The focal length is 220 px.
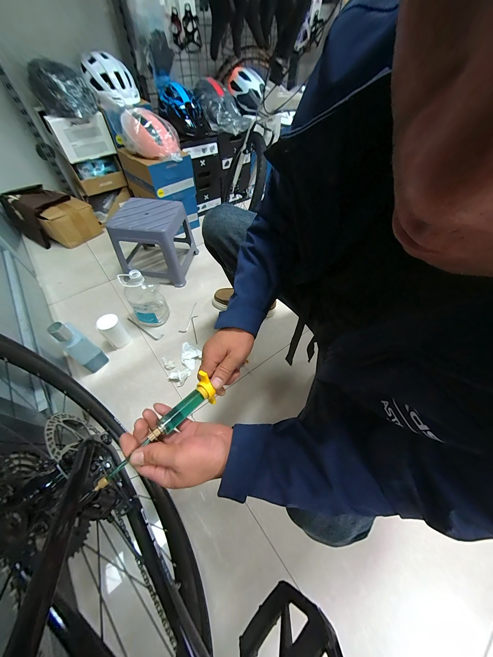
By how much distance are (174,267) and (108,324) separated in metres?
0.413

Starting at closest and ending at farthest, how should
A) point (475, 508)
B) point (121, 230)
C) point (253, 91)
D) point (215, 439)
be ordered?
point (475, 508), point (215, 439), point (121, 230), point (253, 91)

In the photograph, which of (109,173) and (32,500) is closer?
(32,500)

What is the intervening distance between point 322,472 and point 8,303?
1228 mm

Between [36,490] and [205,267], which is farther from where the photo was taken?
[205,267]

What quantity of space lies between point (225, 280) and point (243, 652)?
1016mm

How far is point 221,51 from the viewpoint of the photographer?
1108 millimetres

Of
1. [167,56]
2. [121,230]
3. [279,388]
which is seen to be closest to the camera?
[279,388]

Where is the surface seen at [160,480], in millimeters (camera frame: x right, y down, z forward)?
(-108, 192, 282)

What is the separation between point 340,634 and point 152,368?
0.797 m

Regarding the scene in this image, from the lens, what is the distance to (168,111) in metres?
1.044

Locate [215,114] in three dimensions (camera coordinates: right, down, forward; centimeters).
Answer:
(-15.6, -109.0, 113.5)

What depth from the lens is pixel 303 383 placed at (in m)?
0.789

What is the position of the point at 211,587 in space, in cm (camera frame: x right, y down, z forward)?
(-7.9, 57.6, 49.7)

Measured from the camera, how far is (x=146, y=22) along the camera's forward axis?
2.918 feet

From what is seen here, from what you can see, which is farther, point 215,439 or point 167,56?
point 167,56

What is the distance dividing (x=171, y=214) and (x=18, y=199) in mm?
755

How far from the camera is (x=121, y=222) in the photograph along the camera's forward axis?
2.838ft

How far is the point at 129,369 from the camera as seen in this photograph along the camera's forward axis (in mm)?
792

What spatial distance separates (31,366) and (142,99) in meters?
1.341

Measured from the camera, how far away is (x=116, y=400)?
2.358 feet

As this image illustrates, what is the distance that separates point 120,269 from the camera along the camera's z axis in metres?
1.069

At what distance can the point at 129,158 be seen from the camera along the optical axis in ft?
3.462
